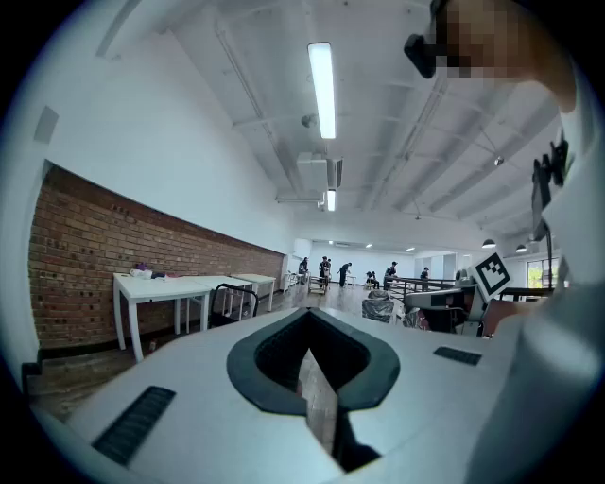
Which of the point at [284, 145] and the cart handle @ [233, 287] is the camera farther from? the point at [284, 145]
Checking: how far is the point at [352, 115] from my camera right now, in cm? 145.9 centimetres
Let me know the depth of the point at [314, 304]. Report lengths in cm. 392.3 centimetres
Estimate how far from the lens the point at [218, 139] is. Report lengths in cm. 156.4 centimetres
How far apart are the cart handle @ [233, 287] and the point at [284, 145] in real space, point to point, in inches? 101.8 inches
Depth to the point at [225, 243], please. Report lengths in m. 2.242 metres
